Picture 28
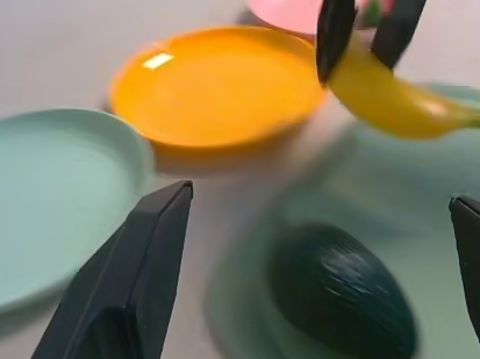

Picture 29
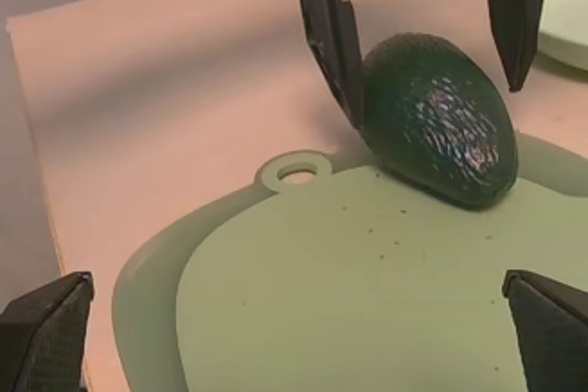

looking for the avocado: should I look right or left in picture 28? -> Right.
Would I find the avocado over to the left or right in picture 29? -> Right.
